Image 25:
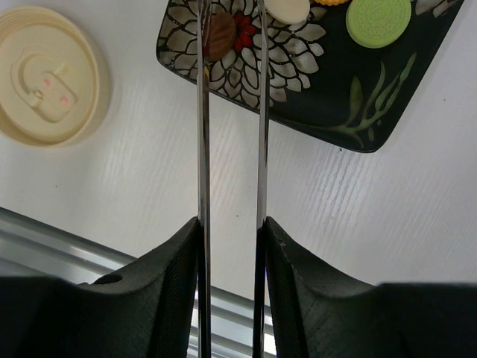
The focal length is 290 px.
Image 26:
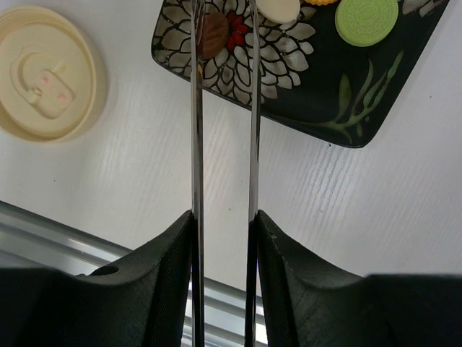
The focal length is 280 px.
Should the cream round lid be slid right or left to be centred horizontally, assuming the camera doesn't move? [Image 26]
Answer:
right
